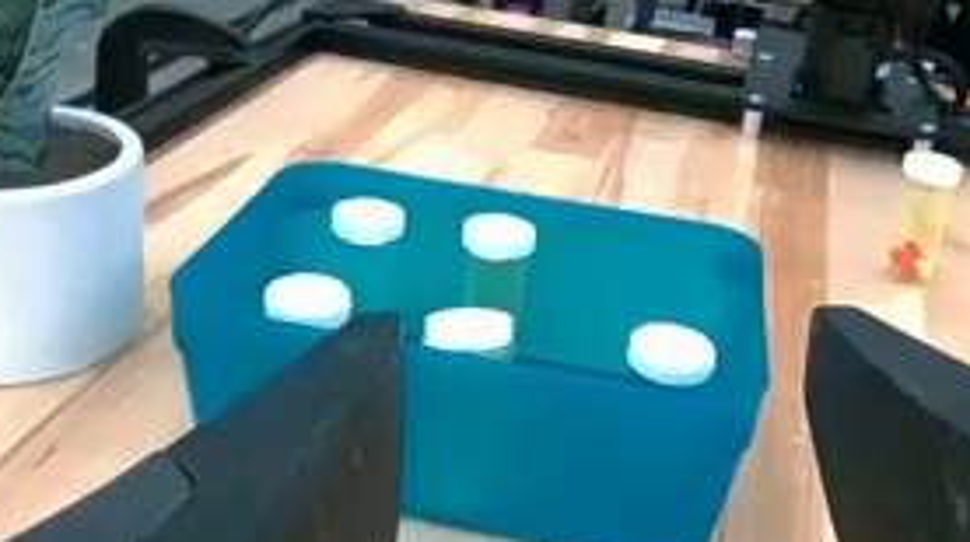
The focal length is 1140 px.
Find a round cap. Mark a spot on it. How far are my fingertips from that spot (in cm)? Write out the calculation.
Where the fingertips would meet: pixel (622, 362), depth ≈ 11.0 cm
Round cap: pixel (667, 351), depth ≈ 35.5 cm
Forward = object depth - fingertip depth = 35.5 - 11.0 = 24.5 cm
Right of the fingertips ≈ 3.7 cm
Down from the fingertips ≈ 4.0 cm
Straight-line distance = √(forward² + right² + down²) = √(24.5² + 3.7² + 4.0²) = 25.1 cm
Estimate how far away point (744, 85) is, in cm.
79.9
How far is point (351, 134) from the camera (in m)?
0.683
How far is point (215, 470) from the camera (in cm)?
7.3
